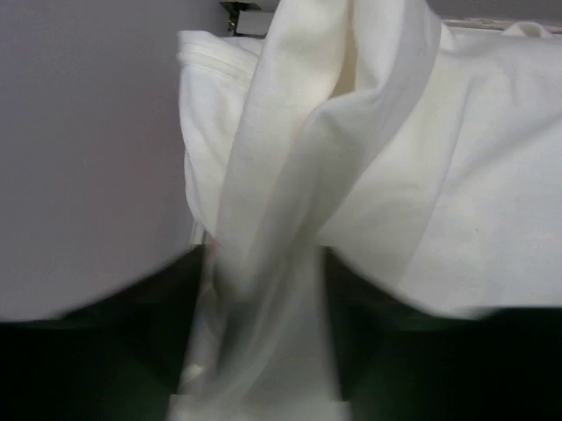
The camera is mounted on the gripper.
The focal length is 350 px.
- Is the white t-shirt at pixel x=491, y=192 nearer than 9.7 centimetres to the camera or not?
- No.
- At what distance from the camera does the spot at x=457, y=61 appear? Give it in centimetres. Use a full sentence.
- The distance between the lens and the spot at x=457, y=61 is 24.7 centimetres.
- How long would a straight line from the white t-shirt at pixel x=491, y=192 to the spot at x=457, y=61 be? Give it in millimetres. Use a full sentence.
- The real-world distance between the white t-shirt at pixel x=491, y=192 and the spot at x=457, y=61 is approximately 98 millimetres.
